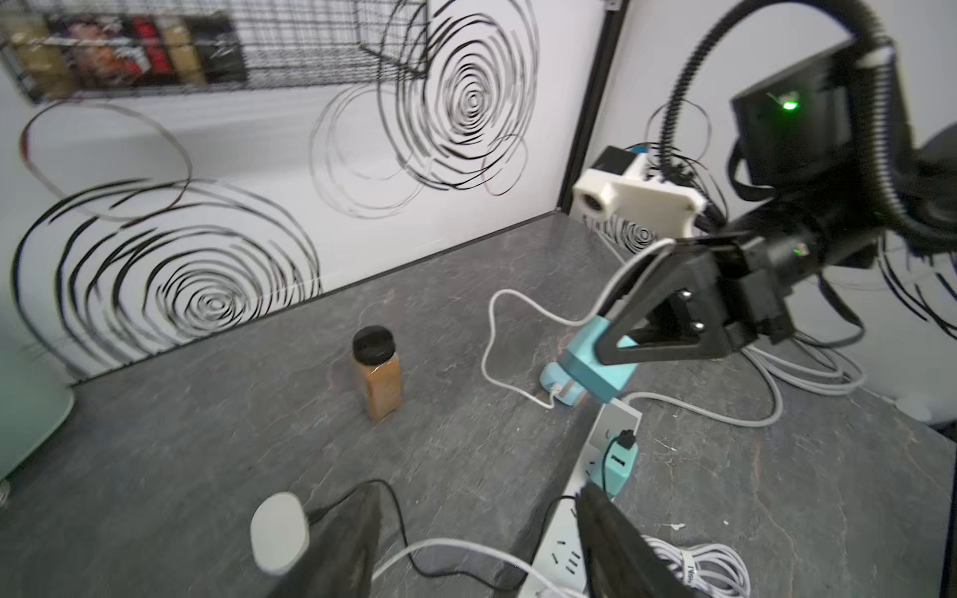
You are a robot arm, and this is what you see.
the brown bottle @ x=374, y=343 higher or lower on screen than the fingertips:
Higher.
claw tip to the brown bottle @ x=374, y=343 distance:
27.0 cm.
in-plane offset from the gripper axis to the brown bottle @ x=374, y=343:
Left 10.4 cm, down 10.3 cm.
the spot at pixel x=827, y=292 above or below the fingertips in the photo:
Above.
